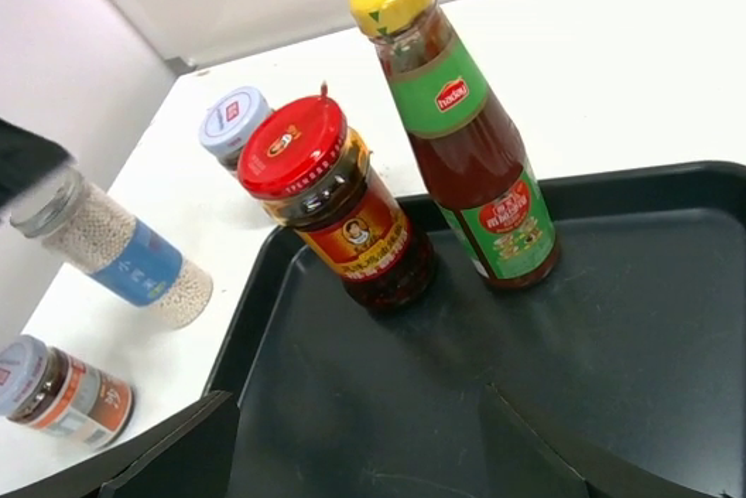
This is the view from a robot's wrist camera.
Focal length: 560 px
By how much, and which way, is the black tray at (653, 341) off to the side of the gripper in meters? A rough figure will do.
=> right 0.15 meters
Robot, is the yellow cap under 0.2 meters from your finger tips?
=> yes
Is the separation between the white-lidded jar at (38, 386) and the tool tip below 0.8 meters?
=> yes
